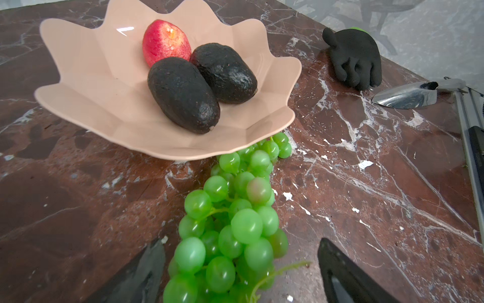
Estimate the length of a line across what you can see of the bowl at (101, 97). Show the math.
Actual size ~ 22.5 cm
Edges: (58, 69), (292, 88)
Apparent size = sqrt((292 - 58)**2 + (88 - 69)**2) = 235 px
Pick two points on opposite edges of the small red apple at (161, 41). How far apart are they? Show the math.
Actual size ~ 5.1 cm
Edges: (142, 45), (186, 37)
Apparent size = sqrt((186 - 142)**2 + (45 - 37)**2) = 45 px
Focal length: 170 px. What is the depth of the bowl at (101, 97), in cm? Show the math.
Distance from the camera = focal length * actual size / apparent size = 170 * 22.5 / 235 = 16.3 cm
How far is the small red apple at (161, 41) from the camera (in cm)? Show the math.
Distance from the camera = focal length * actual size / apparent size = 170 * 5.1 / 45 = 19.3 cm
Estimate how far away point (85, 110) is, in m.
0.131
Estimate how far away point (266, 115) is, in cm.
19.3
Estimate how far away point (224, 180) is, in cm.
13.1
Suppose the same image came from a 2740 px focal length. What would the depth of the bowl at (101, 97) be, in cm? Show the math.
Distance from the camera = focal length * actual size / apparent size = 2740 * 22.5 / 235 = 262.3 cm
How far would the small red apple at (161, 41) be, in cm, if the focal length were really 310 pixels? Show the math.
Distance from the camera = focal length * actual size / apparent size = 310 * 5.1 / 45 = 35.1 cm
